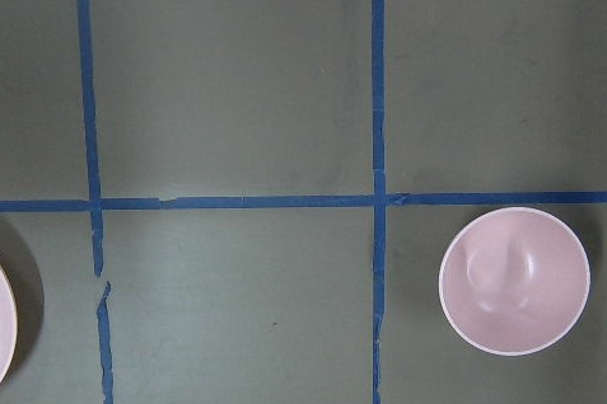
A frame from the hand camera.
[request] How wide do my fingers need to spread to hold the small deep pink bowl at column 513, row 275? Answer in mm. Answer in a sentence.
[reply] To grasp the small deep pink bowl at column 513, row 275, the gripper must open about 118 mm.
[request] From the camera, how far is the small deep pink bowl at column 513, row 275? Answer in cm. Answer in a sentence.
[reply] Looking through the camera, the small deep pink bowl at column 513, row 275 is about 52.0 cm away.
